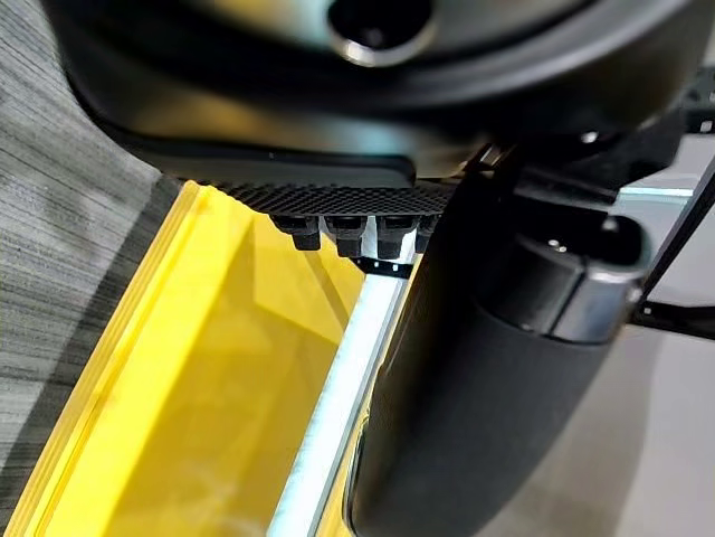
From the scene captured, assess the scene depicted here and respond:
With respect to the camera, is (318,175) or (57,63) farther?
(57,63)

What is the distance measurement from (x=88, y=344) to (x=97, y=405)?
195mm

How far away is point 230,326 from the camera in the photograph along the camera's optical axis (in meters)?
0.504

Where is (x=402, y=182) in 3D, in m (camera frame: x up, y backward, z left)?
(0.019, -0.066, -0.006)

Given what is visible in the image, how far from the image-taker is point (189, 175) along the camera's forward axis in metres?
0.066

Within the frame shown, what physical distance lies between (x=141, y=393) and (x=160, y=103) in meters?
0.471

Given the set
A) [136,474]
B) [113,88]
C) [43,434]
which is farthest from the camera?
[43,434]

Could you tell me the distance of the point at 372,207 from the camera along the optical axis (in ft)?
0.344

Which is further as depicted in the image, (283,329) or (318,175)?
(283,329)

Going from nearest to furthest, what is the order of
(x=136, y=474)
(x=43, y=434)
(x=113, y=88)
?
(x=113, y=88)
(x=136, y=474)
(x=43, y=434)

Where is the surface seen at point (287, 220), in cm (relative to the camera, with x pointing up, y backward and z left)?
(2.8, -15.7, 4.0)

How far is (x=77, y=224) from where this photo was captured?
0.478 m

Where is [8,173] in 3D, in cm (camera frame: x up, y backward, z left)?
(13.3, -41.2, 45.3)

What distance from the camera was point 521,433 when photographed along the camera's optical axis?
60mm

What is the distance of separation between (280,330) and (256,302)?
3.13 inches

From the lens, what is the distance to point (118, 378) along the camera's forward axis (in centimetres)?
38.9

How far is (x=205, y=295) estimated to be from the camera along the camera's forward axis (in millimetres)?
462

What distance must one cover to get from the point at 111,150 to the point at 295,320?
1.233 ft

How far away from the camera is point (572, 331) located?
0.172ft

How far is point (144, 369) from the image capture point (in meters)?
0.412

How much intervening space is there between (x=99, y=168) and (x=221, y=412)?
0.398m

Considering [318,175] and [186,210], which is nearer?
[318,175]

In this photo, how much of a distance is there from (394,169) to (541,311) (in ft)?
0.111
